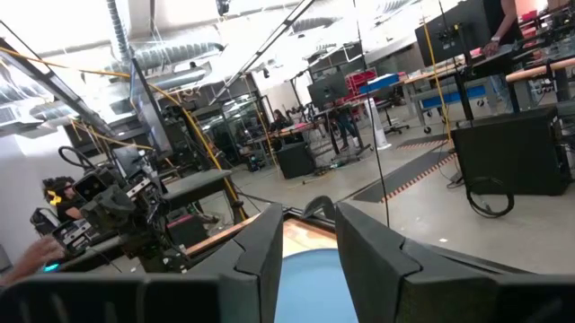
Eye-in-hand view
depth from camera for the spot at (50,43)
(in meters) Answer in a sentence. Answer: The camera is separated from the spot at (50,43) by 3.832 m.
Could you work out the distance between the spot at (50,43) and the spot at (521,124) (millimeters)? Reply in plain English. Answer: Straight-line distance, the spot at (50,43) to the spot at (521,124): 5206 mm.
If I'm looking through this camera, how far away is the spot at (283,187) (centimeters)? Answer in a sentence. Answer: In camera coordinates, the spot at (283,187) has a depth of 470.4 cm.
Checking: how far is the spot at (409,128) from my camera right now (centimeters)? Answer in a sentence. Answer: The spot at (409,128) appears at a camera distance of 538.3 cm.
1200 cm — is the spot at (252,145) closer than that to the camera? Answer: Yes.
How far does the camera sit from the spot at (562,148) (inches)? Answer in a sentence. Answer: The z-distance from the camera to the spot at (562,148) is 74.8 in.
